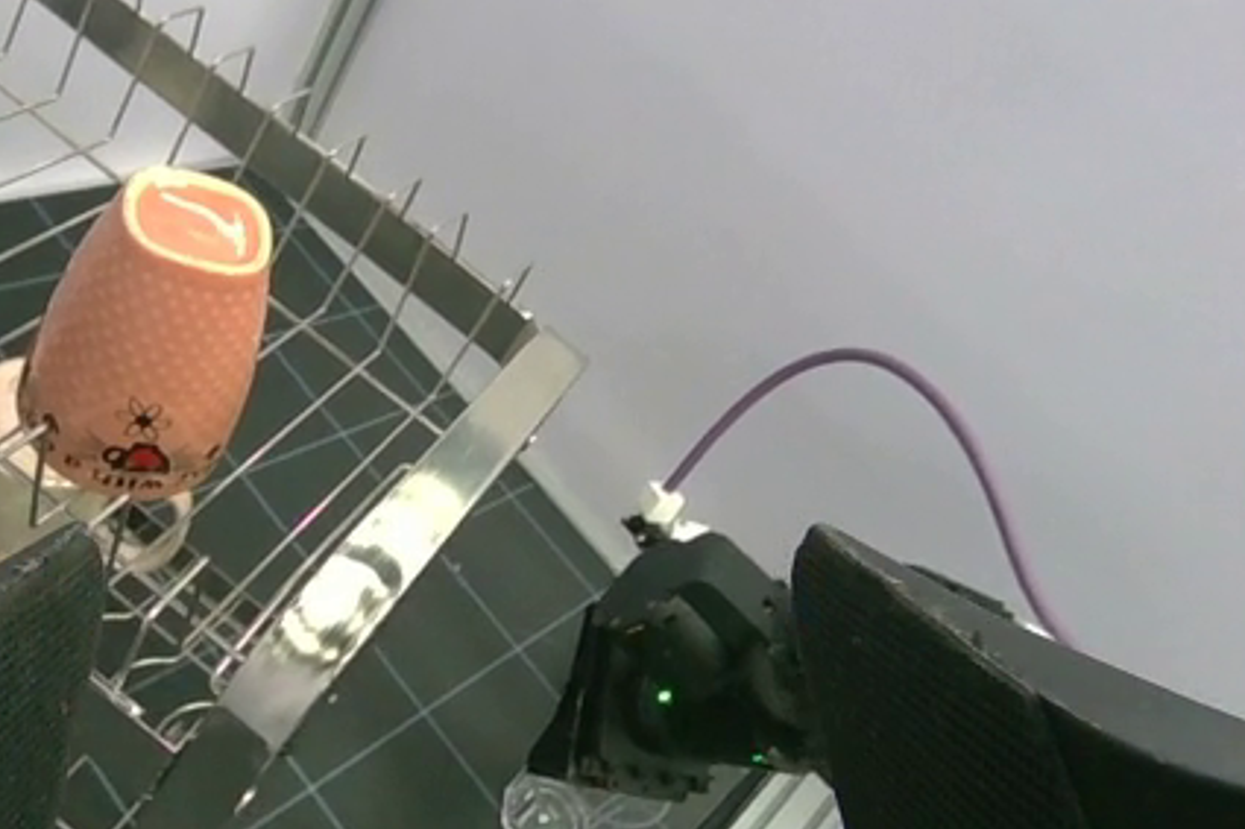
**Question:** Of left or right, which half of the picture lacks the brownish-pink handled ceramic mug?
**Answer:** right

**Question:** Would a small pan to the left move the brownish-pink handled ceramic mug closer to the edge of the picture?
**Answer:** no

